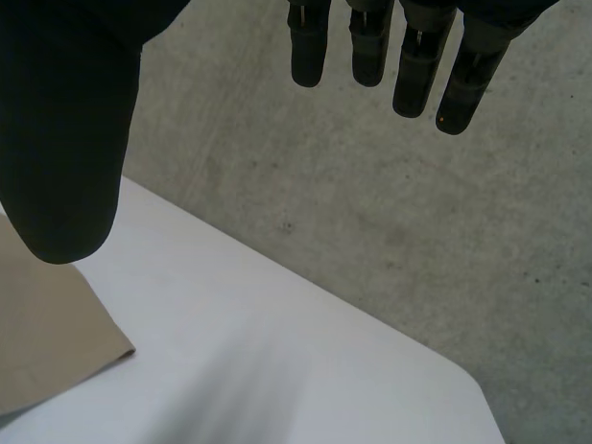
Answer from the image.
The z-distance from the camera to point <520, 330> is 67.8 cm.
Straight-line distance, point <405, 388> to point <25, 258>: 50.7 cm.
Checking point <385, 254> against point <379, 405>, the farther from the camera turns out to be point <385, 254>.
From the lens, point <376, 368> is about 55.6 cm away.
